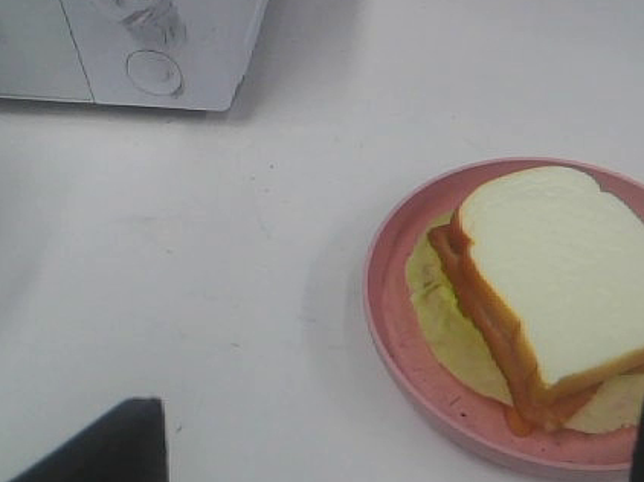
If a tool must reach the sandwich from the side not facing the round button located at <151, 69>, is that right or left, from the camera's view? right
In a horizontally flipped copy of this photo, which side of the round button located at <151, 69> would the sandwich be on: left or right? left
